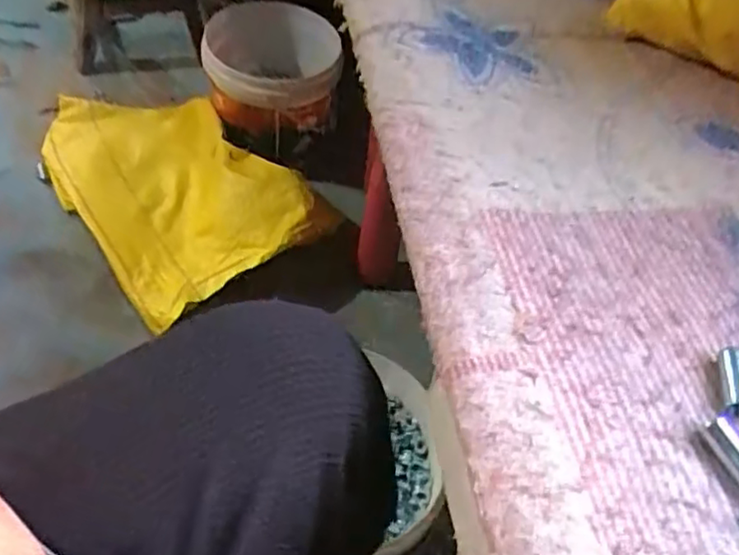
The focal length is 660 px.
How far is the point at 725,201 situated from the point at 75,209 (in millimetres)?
818

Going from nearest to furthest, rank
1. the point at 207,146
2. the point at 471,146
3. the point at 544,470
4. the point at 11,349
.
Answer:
1. the point at 544,470
2. the point at 471,146
3. the point at 11,349
4. the point at 207,146

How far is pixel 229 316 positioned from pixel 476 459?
0.163 m

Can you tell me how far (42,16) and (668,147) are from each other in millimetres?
1162

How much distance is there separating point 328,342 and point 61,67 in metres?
0.997

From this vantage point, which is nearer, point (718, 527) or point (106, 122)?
point (718, 527)

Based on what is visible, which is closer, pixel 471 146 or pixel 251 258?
pixel 471 146

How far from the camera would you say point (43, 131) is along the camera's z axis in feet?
3.344

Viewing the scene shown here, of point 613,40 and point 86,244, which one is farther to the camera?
point 86,244

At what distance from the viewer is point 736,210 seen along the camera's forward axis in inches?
15.65

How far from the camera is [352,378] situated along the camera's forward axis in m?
0.385

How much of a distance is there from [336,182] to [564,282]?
0.758 metres

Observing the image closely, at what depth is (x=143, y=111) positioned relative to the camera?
3.493 feet

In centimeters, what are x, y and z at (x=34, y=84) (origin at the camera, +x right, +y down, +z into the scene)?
(-55.8, -32.2, 109.4)

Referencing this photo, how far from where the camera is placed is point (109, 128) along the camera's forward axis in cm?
102.1

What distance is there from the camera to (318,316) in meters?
0.360

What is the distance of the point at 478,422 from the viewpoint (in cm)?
28.9

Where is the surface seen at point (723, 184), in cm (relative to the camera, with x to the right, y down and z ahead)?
(22.1, -5.8, 40.9)

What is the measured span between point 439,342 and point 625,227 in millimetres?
143

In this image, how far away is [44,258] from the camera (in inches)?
35.03

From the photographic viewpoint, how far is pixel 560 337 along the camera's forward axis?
0.320m

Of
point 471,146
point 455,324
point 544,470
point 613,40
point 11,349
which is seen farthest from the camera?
point 11,349

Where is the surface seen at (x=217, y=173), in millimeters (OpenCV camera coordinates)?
(-210, -144, 906)
